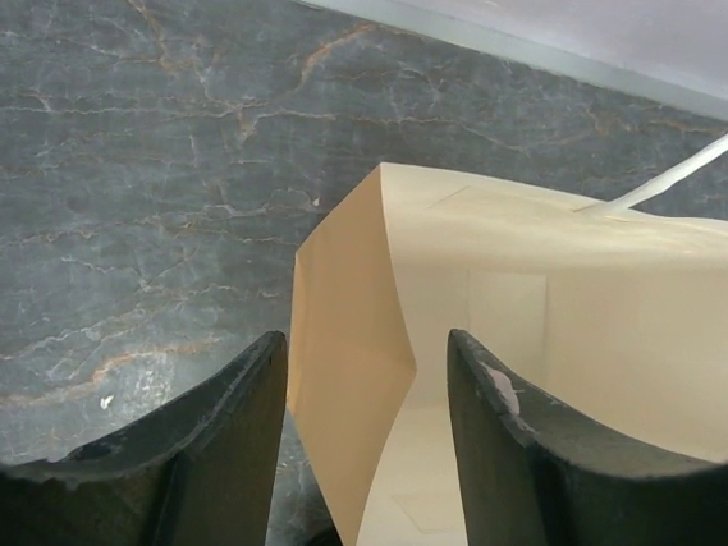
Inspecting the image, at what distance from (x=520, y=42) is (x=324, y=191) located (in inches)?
8.39

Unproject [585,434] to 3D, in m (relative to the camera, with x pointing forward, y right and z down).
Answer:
(0.079, 0.032, 0.023)

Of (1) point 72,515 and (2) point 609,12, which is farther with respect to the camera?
(2) point 609,12

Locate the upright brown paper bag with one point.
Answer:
(614,335)

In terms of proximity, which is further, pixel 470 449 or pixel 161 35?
pixel 161 35

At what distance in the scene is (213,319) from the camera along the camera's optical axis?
1.321 ft

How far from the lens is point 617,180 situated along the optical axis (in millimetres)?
476

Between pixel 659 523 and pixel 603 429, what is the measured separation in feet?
0.132

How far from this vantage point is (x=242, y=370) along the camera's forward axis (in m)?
0.112

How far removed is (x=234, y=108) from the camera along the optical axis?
41.4 cm

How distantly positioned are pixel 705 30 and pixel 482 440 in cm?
46.6

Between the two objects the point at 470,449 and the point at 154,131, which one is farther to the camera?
the point at 154,131

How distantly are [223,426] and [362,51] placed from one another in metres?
0.404

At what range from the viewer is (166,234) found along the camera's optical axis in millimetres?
400

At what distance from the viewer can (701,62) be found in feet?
1.528

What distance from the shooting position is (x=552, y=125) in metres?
0.466

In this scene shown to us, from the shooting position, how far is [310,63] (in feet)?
1.402

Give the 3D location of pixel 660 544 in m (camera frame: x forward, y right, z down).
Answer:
(0.045, 0.024, 0.022)
